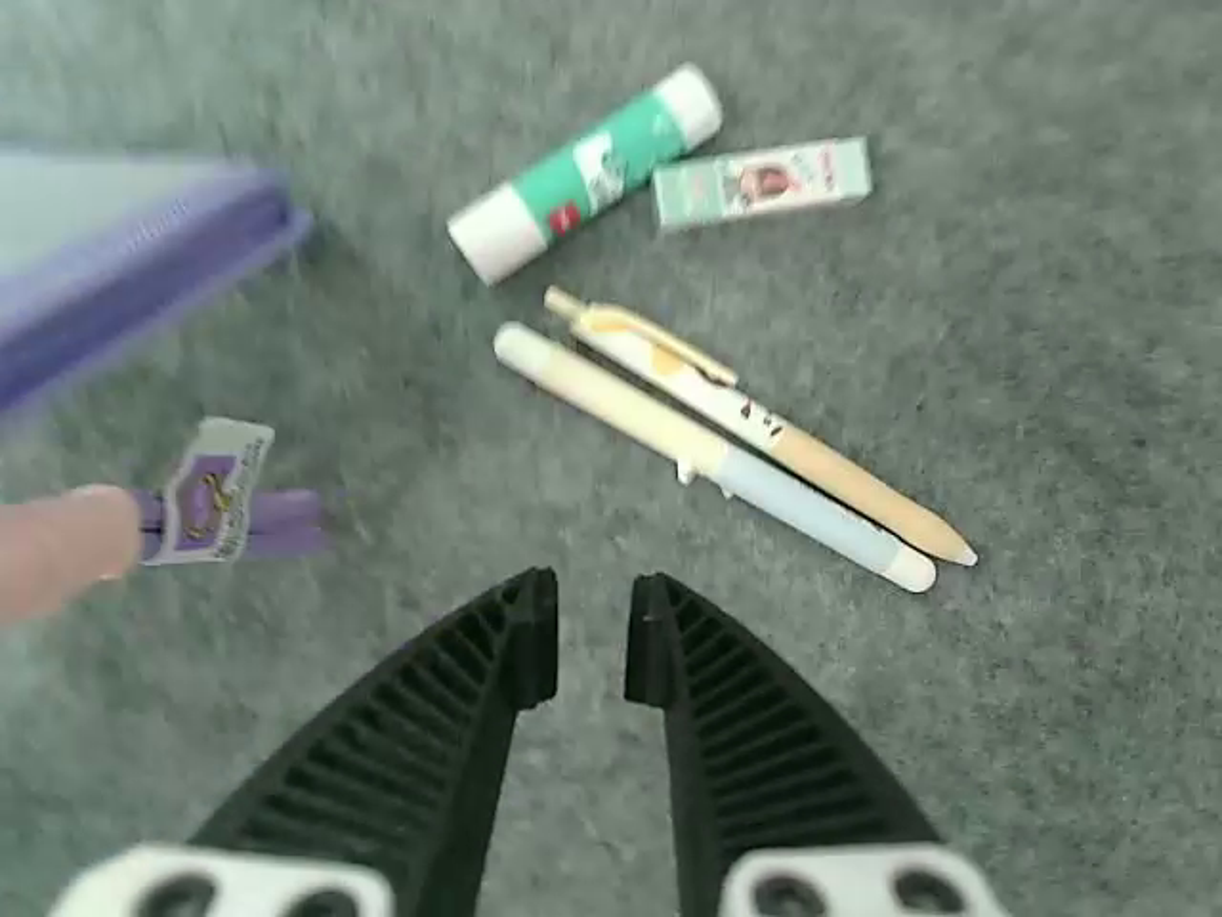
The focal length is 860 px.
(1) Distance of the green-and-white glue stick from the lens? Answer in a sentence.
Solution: The green-and-white glue stick has a depth from the camera of 24.2 centimeters.
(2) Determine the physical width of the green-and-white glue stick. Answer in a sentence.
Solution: The green-and-white glue stick has a width of 2.1 centimeters.
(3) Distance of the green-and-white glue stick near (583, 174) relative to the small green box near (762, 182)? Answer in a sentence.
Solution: The Euclidean distance from the small green box to the green-and-white glue stick measures 5.1 centimeters.
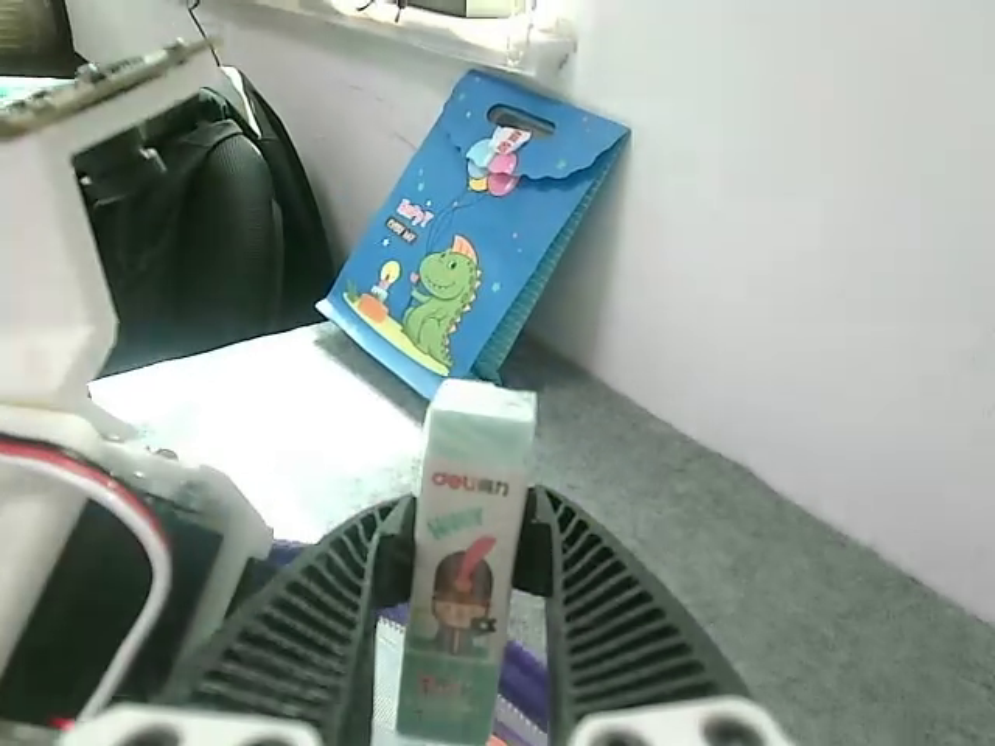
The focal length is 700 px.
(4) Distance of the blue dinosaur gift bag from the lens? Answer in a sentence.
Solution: The blue dinosaur gift bag has a depth from the camera of 62.4 centimeters.
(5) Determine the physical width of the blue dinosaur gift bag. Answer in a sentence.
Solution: The blue dinosaur gift bag has a width of 27.1 centimeters.
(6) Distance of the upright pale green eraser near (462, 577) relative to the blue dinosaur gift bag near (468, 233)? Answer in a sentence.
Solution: The Euclidean distance from the blue dinosaur gift bag to the upright pale green eraser measures 52.9 centimeters.
